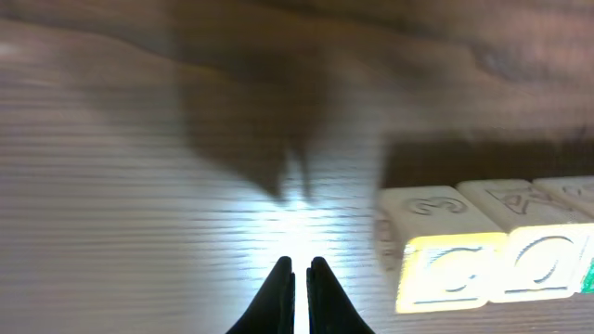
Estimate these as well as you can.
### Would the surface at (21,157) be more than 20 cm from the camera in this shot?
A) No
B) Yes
A

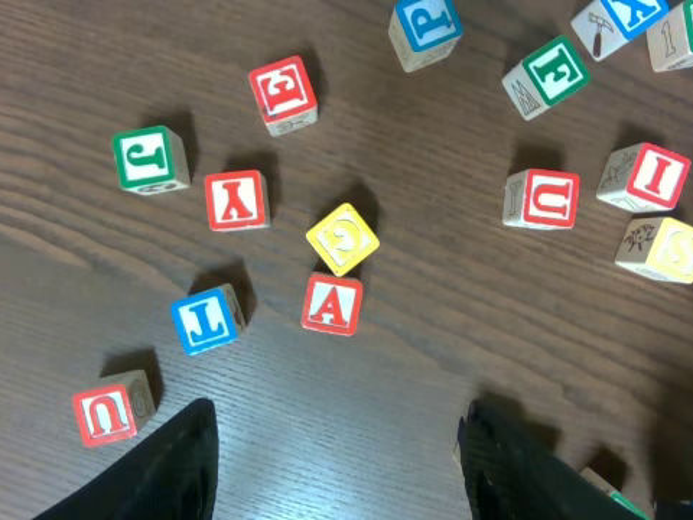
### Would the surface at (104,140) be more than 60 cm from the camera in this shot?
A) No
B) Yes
A

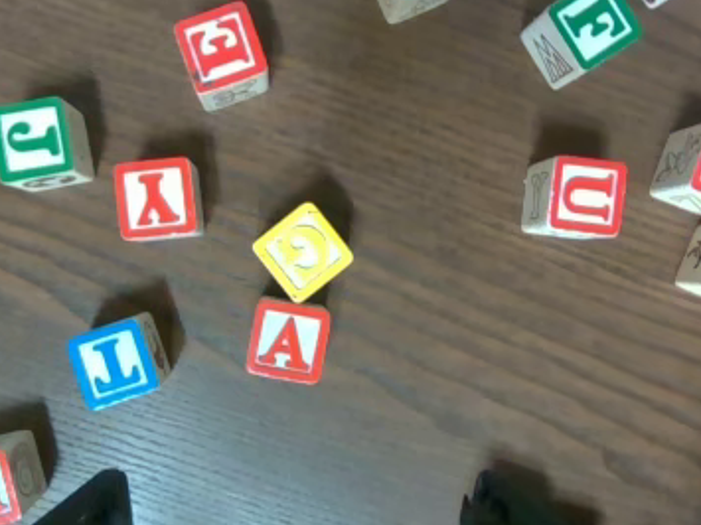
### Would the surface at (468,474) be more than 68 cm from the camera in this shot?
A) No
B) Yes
A

